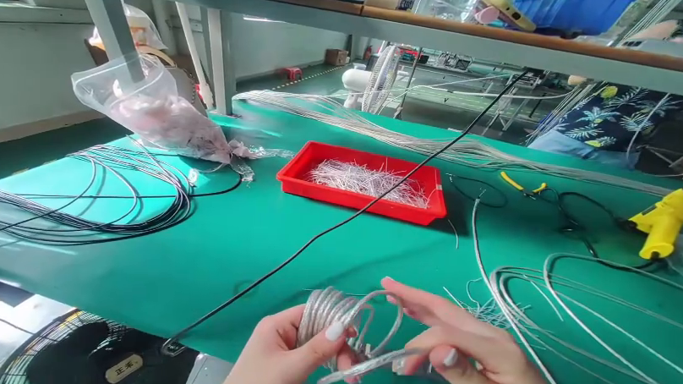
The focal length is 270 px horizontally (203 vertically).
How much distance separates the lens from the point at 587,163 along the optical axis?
1.114 m

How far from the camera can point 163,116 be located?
577 mm

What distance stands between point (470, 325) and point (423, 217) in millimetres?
384

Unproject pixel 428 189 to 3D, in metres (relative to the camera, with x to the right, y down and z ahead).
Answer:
(0.228, -0.009, 0.727)

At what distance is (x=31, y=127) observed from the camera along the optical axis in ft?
6.101

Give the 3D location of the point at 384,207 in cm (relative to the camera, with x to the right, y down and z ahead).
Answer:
(8.9, 4.2, 56.8)

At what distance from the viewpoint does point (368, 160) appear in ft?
2.390

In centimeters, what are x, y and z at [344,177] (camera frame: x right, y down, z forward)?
(0.7, -4.7, 64.5)

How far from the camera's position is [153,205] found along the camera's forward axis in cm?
49.7

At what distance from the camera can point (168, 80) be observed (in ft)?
1.850

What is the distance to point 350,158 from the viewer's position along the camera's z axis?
0.728 metres

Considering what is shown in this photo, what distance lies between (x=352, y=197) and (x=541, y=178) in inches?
29.22

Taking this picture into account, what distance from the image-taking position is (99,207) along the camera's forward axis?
0.464 m

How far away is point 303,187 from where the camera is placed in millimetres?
584

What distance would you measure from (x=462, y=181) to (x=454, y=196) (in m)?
0.112

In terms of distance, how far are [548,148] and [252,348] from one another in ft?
4.867

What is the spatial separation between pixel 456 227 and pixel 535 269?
0.566ft

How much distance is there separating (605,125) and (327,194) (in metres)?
1.193
